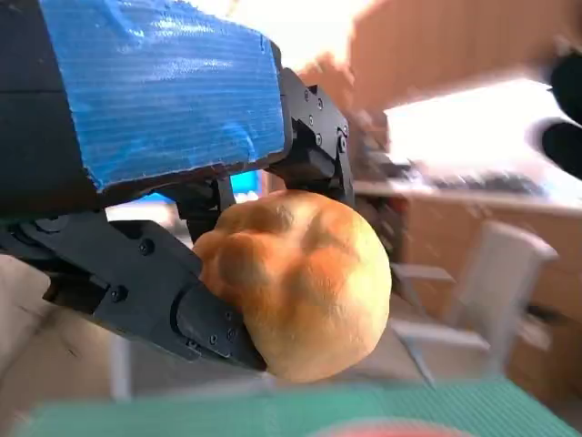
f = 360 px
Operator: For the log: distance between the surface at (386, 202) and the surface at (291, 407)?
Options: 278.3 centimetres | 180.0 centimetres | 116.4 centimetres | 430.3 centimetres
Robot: 278.3 centimetres
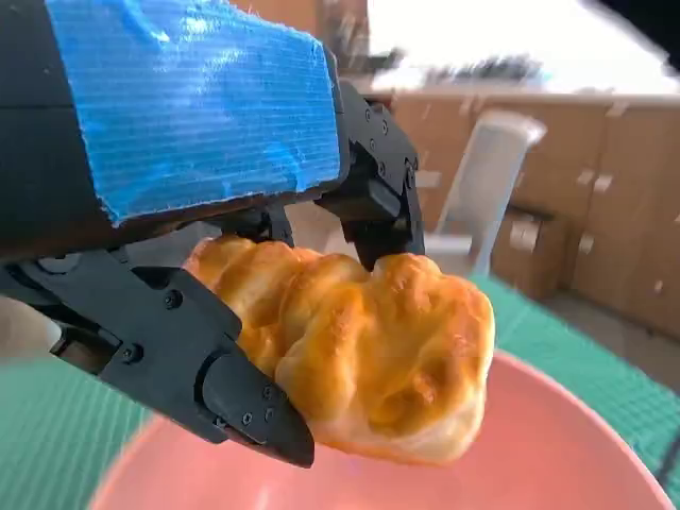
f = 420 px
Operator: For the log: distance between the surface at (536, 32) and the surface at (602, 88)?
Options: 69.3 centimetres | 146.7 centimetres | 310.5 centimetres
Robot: 69.3 centimetres
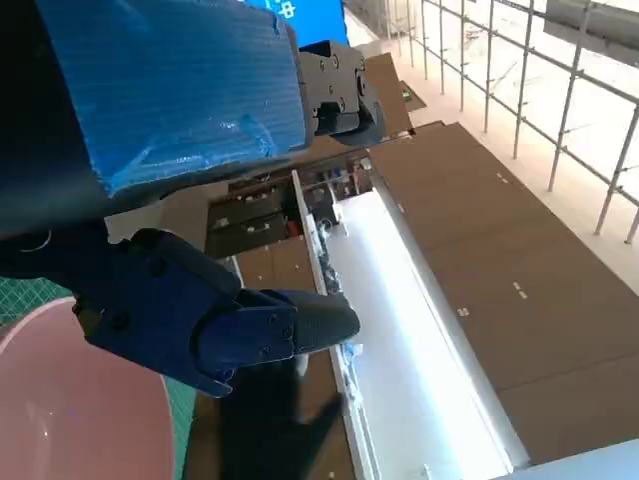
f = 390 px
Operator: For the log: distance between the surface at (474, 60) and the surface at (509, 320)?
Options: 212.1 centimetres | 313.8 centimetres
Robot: 313.8 centimetres
